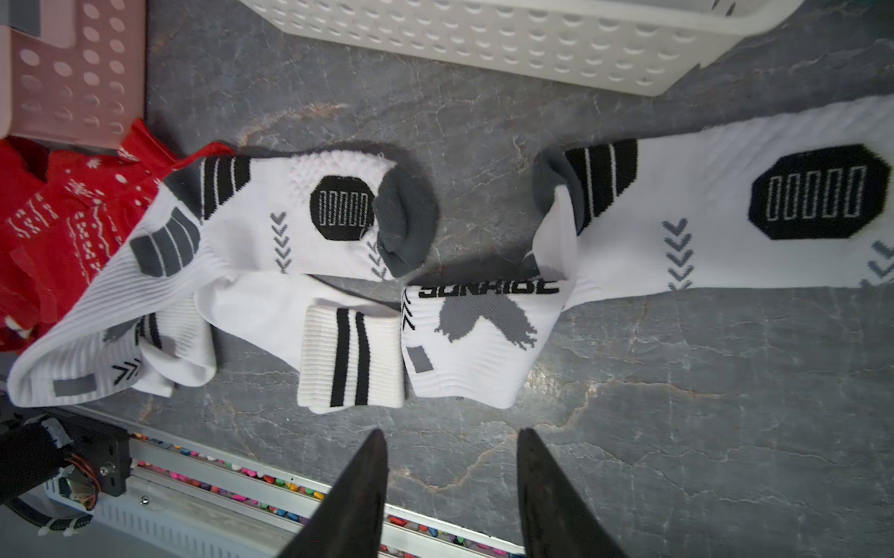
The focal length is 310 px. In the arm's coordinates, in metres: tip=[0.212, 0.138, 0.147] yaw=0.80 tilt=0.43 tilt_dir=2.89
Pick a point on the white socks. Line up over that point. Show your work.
White socks: at (483, 348)
Spot straight below the gripper: (486, 346)
Error right in the image ≈ -0.002 m
Error up in the image ≈ -0.002 m
Image right, in the arm's axes = (cos(yaw), sin(yaw)) = (cos(0.80), sin(0.80)) = (0.697, 0.717)
Image up, in the arm's axes = (-sin(yaw), cos(yaw)) = (-0.717, 0.697)
Move = error right · image right + error up · image up = -0.002 · (0.697, 0.717) + (-0.002) · (-0.717, 0.697) = (0.000, -0.003) m
Goal = tip + move = (0.212, 0.138) + (0.000, -0.003) = (0.212, 0.135) m
Length of the move = √(0.000² + (-0.003)²) = 0.003 m
Already lined up (within 0.02 m)? 0.003 < 0.02, so yes
